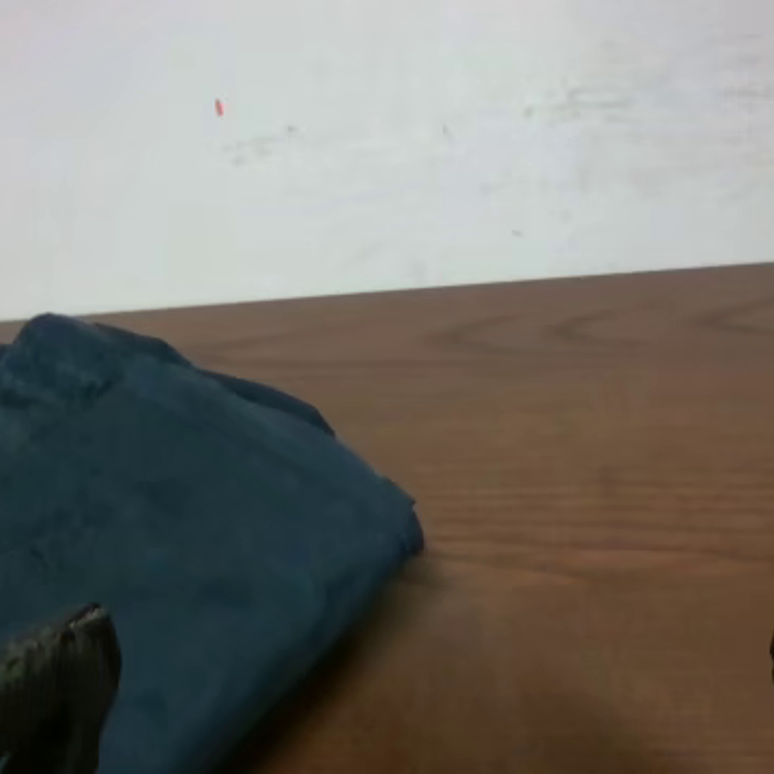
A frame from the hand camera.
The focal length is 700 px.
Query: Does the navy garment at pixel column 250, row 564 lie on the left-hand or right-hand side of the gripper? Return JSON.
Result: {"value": "left"}
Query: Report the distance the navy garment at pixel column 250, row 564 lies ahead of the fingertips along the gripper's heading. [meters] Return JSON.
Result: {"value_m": 0.117}
